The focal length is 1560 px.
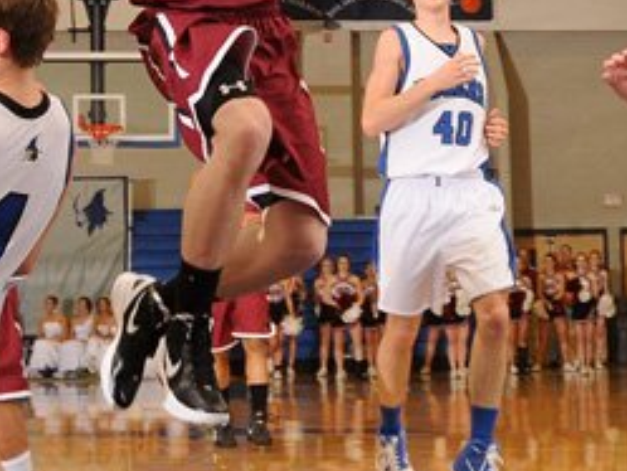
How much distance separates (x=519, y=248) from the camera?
20.8m

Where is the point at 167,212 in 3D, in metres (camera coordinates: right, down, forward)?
(-1.81, -0.28, 19.25)

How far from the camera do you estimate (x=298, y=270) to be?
14.3 ft

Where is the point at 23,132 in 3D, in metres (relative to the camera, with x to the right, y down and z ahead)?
(-0.63, -0.22, 3.37)

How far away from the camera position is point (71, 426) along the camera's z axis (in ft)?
34.3

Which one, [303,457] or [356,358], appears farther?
[356,358]

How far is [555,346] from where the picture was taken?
20.1 m

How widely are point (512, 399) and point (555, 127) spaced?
7.94 metres

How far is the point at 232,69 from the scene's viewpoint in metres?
4.08

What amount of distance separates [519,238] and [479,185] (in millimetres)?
14455

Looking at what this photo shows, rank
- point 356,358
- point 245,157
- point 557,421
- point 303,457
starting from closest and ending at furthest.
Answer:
point 245,157 < point 303,457 < point 557,421 < point 356,358

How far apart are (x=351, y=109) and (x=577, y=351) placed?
419 cm

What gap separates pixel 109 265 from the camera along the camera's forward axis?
18.3 metres

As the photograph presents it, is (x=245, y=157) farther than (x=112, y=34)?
No

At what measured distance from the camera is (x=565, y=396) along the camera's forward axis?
45.7 ft

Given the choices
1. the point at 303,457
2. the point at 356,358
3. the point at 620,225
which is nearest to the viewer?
the point at 303,457

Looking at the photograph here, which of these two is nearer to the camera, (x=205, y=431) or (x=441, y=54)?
(x=441, y=54)

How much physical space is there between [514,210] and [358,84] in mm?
2663

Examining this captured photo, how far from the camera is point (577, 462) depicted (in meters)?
7.96

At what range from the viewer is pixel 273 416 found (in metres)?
11.3

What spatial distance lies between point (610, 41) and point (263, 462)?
1387 centimetres

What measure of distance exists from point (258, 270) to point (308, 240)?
17cm

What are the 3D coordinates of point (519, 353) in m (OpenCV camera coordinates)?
(2.43, 1.39, 18.88)
